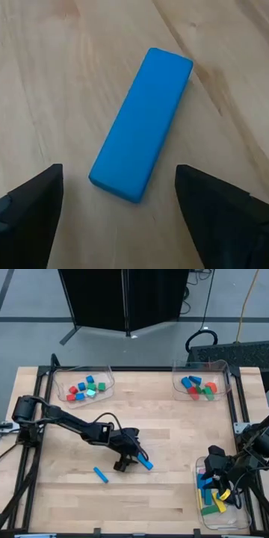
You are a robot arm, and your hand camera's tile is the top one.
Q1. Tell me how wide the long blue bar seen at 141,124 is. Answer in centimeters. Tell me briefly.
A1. 2.4 centimeters, roughly.

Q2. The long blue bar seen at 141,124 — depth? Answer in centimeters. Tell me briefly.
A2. Estimated at 11.0 centimeters.

